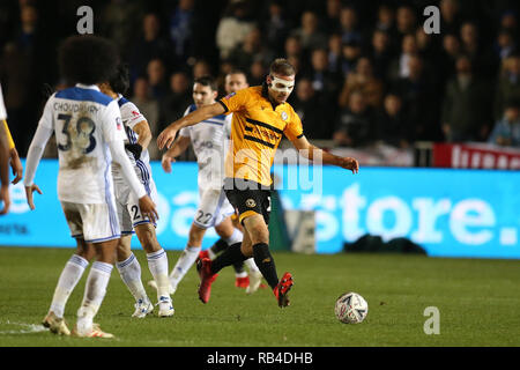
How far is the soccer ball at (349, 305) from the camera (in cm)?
839.1
